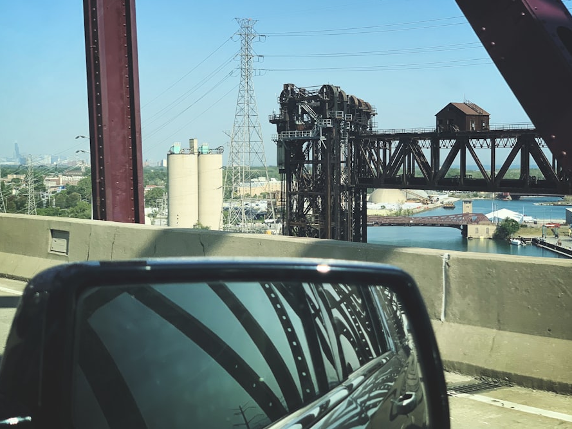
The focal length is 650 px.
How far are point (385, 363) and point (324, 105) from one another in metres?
54.2

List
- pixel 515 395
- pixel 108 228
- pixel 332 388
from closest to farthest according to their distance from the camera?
pixel 332 388, pixel 515 395, pixel 108 228

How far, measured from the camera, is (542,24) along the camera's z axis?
6.36 metres

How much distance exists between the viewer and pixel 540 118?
258 inches

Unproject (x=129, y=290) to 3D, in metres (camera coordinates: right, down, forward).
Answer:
(-0.39, 0.19, 1.65)

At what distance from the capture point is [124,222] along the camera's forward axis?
11028 mm

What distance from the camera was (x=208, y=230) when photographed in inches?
363

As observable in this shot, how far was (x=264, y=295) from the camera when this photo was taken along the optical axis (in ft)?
6.48

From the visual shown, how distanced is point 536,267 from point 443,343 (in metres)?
1.21

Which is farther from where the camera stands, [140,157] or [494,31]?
[140,157]

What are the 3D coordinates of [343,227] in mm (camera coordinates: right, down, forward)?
(5544, 1246, 63222)

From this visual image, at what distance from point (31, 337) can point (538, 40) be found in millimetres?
6208

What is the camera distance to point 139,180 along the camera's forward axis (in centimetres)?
1091

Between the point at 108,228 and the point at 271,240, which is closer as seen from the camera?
the point at 271,240

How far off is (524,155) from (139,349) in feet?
149

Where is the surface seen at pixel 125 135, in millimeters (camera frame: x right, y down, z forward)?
(-2614, -1291, 10729)

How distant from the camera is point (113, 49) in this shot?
1047cm

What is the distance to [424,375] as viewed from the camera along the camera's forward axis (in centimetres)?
239

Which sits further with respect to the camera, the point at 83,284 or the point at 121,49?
the point at 121,49

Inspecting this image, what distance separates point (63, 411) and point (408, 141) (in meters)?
48.9

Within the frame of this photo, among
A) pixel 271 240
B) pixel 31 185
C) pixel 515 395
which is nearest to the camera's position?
pixel 515 395

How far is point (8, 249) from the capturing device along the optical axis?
41.2 feet

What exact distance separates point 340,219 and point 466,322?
55121 millimetres
